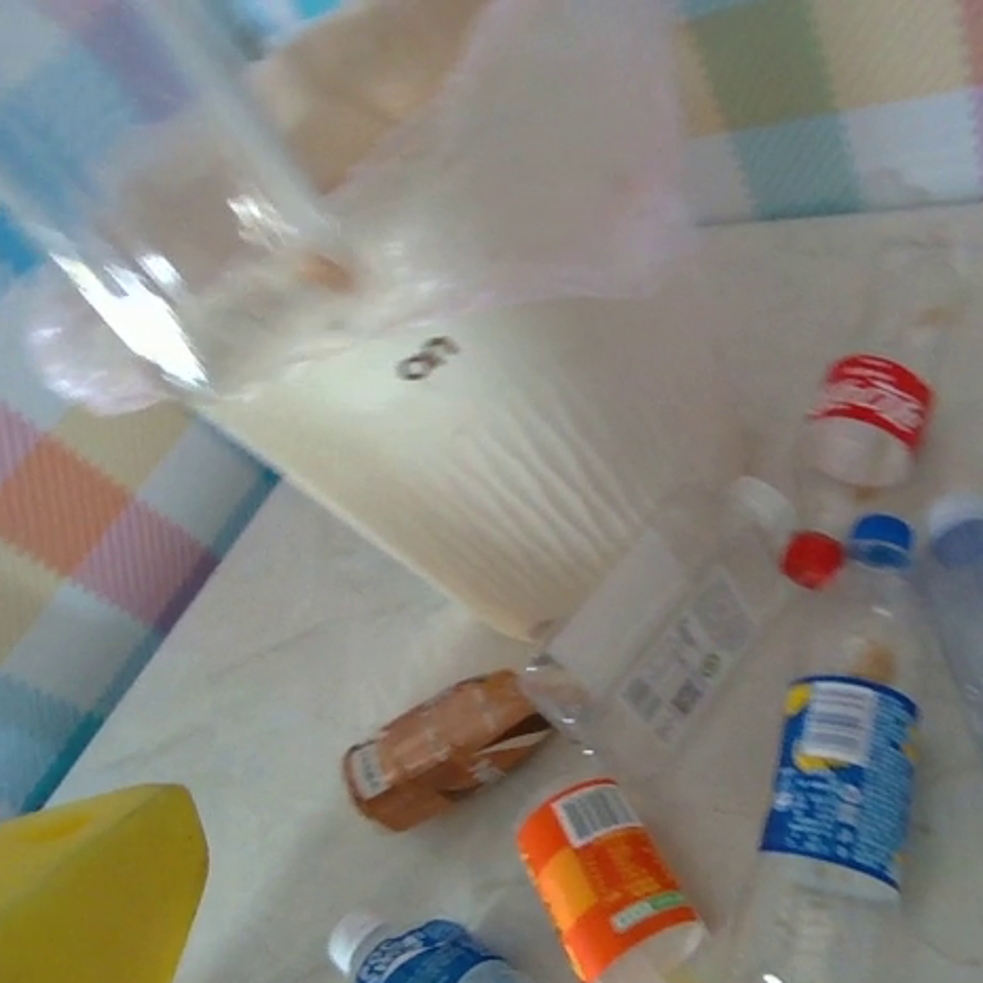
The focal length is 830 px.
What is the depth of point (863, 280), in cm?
58.2
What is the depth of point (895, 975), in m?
0.333
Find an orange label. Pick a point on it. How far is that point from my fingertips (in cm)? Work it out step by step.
Where the fingertips would meet: pixel (614, 823), depth: about 9.3 cm
Orange label: pixel (607, 888), depth: about 34.8 cm
Ahead = object depth - fingertip depth = 34.8 - 9.3 = 25.5 cm
Right of the fingertips: about 0.1 cm
Down from the fingertips: about 12.4 cm
Total distance = sqrt(ahead^2 + right^2 + down^2) = sqrt(25.5^2 + 0.1^2 + 12.4^2) = 28.4 cm
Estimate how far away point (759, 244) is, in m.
0.659
